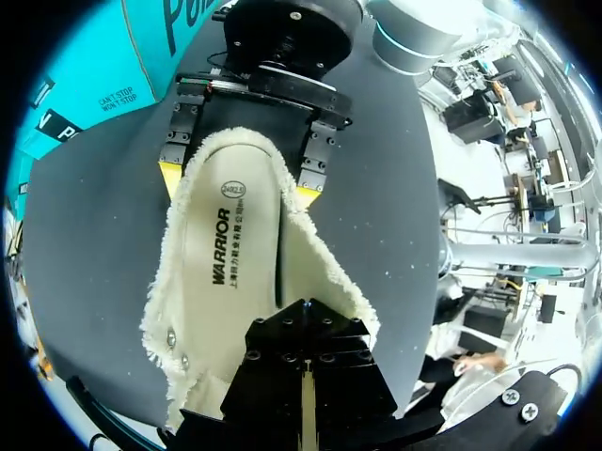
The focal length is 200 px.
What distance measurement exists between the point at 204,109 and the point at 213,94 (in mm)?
20

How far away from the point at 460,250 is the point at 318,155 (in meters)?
0.983

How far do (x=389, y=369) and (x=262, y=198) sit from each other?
0.265 m

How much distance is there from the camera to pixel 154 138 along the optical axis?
0.418 feet

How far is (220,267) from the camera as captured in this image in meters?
0.117

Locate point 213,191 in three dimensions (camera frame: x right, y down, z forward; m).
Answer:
(-0.059, -0.025, 0.115)

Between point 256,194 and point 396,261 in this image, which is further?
point 396,261

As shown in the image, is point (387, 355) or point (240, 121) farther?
point (387, 355)

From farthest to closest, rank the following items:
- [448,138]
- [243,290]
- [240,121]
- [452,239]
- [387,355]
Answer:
[448,138]
[452,239]
[387,355]
[240,121]
[243,290]

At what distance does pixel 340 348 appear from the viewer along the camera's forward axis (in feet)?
0.226

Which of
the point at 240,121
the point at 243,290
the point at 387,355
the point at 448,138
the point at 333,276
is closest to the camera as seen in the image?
the point at 333,276

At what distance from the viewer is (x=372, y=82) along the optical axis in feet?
0.705

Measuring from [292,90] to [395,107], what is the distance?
7.91 inches

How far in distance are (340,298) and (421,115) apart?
1.071 feet

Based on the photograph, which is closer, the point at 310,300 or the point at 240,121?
the point at 310,300

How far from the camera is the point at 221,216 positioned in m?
0.117

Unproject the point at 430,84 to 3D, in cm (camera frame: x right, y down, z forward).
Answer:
(102.7, -121.5, 106.2)

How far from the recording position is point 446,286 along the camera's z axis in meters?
0.797

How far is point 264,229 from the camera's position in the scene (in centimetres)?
12.3

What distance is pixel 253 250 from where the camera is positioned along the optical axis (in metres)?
0.122

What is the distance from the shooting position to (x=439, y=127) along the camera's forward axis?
1398 millimetres

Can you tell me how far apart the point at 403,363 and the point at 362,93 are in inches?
14.70

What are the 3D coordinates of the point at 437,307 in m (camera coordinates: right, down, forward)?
(0.651, 0.382, 0.775)
